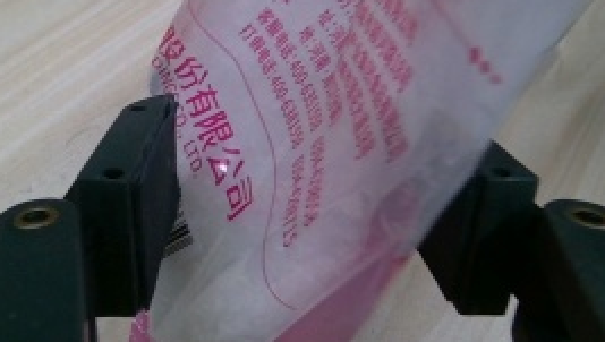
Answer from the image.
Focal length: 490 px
> Tell me the distance from the viewpoint to the point at (71, 263).
6.0 cm
> Depth of the point at (107, 98) from the viewer?
16.5 cm
> Please identify which of the point at (80, 44) and the point at (16, 152) is nearest the camera.
the point at (16, 152)
> Tell me if the point at (46, 164) is farther away than the point at (483, 309).
yes
> For this image, determine the depth of the point at (55, 118).
15.6 cm
